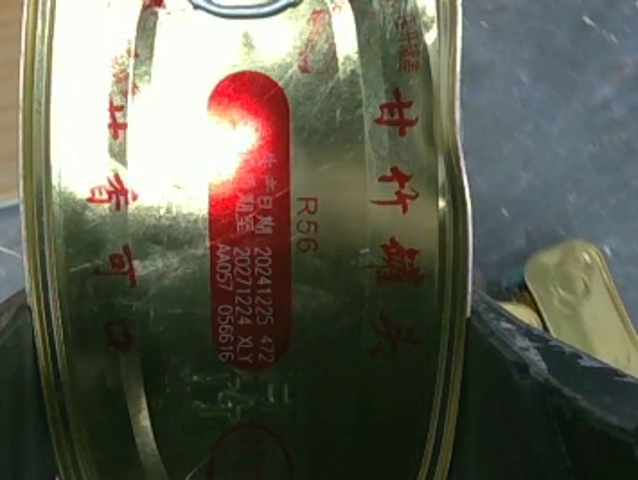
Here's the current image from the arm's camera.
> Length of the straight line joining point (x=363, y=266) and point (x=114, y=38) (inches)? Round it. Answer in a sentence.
It's about 2 in.
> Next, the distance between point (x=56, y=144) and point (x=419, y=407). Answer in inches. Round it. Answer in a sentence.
The distance is about 3 in.
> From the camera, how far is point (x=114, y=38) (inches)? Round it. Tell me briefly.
Depth: 4 in.
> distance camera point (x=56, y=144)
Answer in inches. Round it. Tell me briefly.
Around 4 in.
